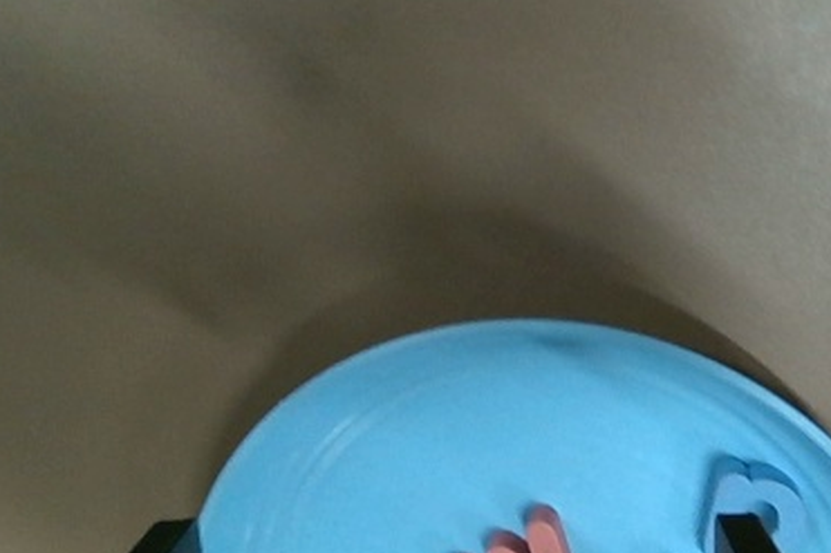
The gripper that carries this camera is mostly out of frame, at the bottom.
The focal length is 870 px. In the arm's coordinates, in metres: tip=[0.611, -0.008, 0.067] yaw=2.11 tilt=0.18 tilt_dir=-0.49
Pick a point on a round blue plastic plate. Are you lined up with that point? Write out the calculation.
Round blue plastic plate: pixel (419, 448)
Going straight down, the gripper lands at: (511, 391)
Gap right in the image: about -0.025 m
Gap up in the image: about -0.019 m
Image right, in the arm's axes = (cos(yaw), sin(yaw)) = (cos(2.11), sin(2.11)) = (-0.513, 0.858)
Image up, in the arm's axes = (-sin(yaw), cos(yaw)) = (-0.858, -0.513)
Move = gap right * image right + gap up * image up = -0.025 * (-0.513, 0.858) + (-0.019) * (-0.858, -0.513) = (0.029, -0.012) m
Goal = tip + move = (0.611, -0.008) + (0.029, -0.012) = (0.640, -0.020) m
Length of the move = sqrt(0.029^2 + (-0.012)^2) = 0.031 m
Lined up (within 0.02 m)? 0.031 >= 0.02, so no
